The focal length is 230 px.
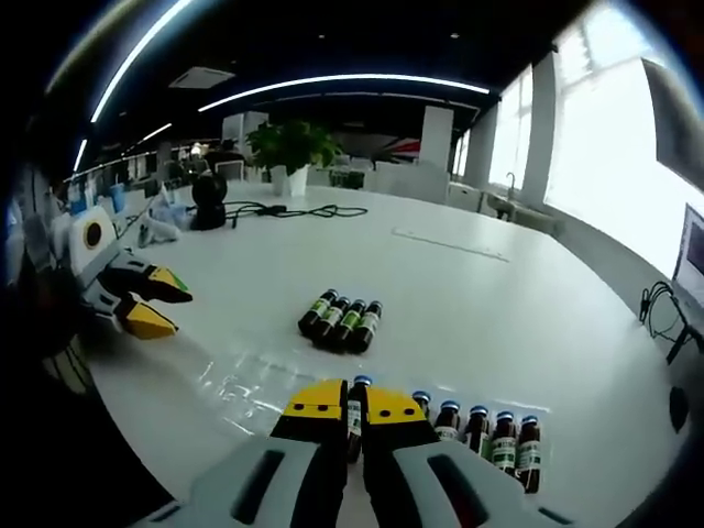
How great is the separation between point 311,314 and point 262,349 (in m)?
0.062

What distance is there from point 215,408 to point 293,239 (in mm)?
371

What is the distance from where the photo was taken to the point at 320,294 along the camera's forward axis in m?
0.294

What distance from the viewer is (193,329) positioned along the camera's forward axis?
0.200 metres

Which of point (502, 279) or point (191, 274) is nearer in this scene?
point (191, 274)

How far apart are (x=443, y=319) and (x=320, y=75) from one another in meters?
5.022

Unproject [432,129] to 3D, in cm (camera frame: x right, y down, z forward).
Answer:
(168.7, -338.7, 463.9)

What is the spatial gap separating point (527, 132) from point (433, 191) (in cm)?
216.4

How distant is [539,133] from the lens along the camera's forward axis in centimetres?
165.7

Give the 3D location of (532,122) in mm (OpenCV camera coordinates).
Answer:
(1987, -1728, 1735)

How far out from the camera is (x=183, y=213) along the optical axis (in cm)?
49.4

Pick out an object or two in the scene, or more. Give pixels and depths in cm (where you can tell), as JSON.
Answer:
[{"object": "held medicine bottle", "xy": [356, 403]}, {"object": "clear box", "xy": [259, 381]}, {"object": "white table", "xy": [462, 286], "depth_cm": 34.6}]

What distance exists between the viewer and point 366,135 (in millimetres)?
5255

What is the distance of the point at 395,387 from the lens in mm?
177

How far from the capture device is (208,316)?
8.80 inches

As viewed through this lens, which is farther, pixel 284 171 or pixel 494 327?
pixel 284 171

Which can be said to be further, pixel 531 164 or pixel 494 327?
pixel 531 164

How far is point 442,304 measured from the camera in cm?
29.7
